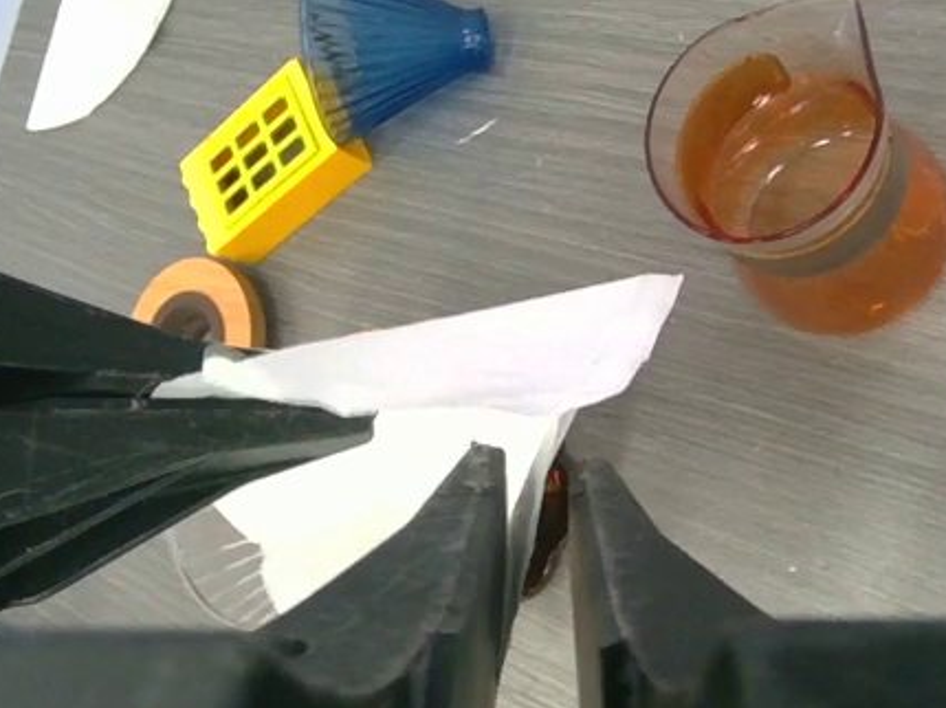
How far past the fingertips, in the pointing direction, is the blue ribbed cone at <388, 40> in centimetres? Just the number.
32.1
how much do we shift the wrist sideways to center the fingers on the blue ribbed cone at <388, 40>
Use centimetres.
7.4 left
